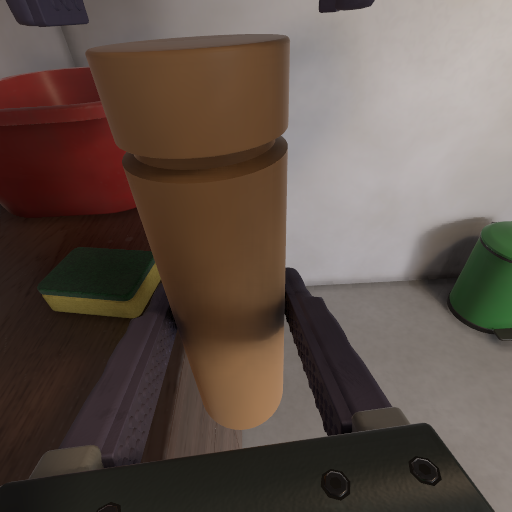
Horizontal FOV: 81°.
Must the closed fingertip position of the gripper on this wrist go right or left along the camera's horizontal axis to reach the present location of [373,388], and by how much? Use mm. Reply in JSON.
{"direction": "right", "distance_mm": 46}

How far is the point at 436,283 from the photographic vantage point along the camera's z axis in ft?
4.548

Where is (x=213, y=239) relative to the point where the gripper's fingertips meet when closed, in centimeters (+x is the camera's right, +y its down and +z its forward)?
(0.2, -2.3, -7.8)

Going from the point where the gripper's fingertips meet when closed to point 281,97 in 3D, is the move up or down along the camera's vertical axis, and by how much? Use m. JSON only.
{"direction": "up", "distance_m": 0.059}

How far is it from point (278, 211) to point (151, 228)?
0.041 m

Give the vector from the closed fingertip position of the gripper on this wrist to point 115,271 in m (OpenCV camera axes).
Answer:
(-0.120, -0.003, 0.120)

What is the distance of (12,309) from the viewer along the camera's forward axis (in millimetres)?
299

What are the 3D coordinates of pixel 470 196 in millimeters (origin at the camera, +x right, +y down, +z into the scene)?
(813, -225, 1134)

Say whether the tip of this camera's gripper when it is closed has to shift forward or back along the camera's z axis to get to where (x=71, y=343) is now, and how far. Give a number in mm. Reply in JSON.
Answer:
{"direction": "forward", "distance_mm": 97}

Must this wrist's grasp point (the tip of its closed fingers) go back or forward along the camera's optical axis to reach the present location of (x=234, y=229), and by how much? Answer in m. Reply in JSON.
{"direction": "back", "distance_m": 0.078}

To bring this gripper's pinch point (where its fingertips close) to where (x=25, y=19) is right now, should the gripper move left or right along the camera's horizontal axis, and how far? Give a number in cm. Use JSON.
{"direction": "left", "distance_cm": 4.5}

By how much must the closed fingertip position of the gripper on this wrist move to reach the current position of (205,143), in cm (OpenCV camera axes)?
(0.2, -4.5, -9.5)

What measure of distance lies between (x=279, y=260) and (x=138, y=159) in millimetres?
58

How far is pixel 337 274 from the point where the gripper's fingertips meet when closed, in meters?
1.270

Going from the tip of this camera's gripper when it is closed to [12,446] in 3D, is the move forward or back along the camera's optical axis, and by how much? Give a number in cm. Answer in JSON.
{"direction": "forward", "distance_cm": 3.5}

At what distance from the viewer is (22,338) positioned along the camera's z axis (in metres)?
0.271

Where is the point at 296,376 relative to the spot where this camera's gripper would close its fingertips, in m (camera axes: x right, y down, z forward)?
(0.159, 0.413, 0.904)

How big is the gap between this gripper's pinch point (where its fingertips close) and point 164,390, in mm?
116

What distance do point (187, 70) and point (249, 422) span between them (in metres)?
0.171

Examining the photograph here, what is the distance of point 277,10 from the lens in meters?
0.775
